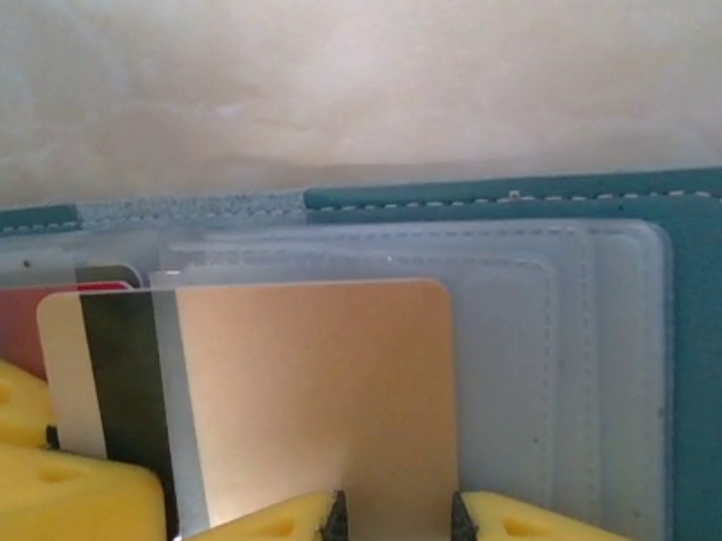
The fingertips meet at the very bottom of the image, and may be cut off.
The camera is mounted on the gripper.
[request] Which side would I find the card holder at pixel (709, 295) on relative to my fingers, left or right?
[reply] right
